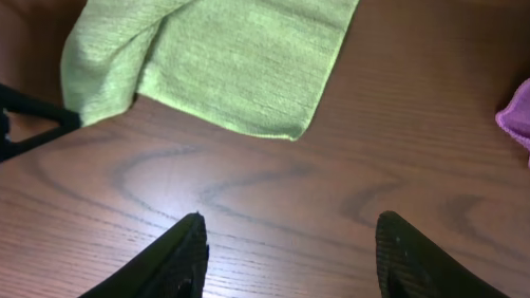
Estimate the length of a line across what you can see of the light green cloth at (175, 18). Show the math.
Actual size: about 26.2 cm
Opposite edges: (82, 12), (344, 31)
Size in pixels = sqrt((344 - 82)^2 + (31 - 12)^2) = 263 px
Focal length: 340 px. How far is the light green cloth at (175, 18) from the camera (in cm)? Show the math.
Depth = focal length * actual size / size in pixels = 340 * 26.2 / 263 = 33.9 cm
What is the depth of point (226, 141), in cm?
33.7
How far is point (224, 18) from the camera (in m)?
0.335
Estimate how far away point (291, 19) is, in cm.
32.9
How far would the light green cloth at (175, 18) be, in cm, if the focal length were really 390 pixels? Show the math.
Depth = focal length * actual size / size in pixels = 390 * 26.2 / 263 = 38.9 cm
